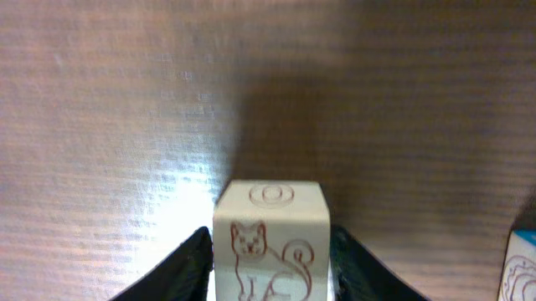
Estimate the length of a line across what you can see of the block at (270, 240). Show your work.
Real size ≈ 3.0 cm
Endpoints: (213, 240), (328, 240)
Size in pixels = 328 - 213 = 115 px
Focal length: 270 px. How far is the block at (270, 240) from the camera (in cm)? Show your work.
Depth = focal length * real size / size in pixels = 270 * 3.0 / 115 = 7.0 cm
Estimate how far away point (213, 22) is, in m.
0.09
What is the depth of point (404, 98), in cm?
9.0
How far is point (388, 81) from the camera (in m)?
0.09
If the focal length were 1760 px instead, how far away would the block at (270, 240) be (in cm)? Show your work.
Depth = focal length * real size / size in pixels = 1760 * 3.0 / 115 = 45.9 cm
